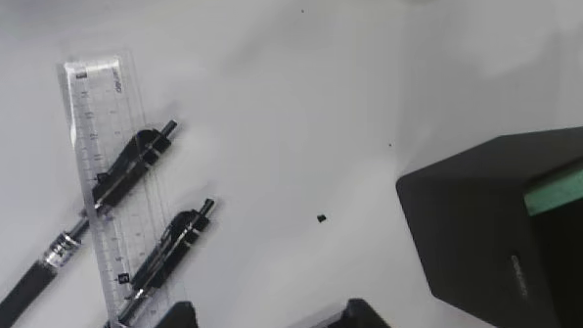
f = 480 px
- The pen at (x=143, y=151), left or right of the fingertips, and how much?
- left 5.8 centimetres
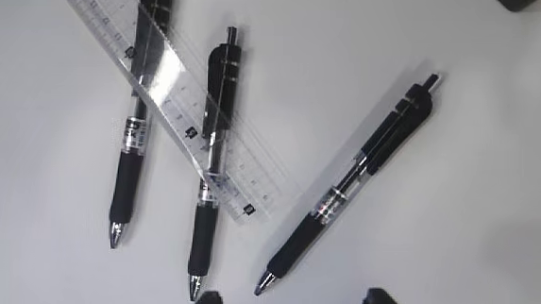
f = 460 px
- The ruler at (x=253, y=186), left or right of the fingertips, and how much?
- left 1.7 centimetres
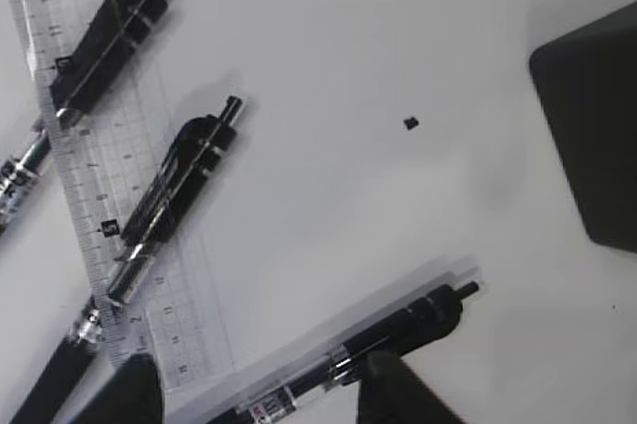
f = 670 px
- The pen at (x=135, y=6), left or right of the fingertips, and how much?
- left 3.5 centimetres
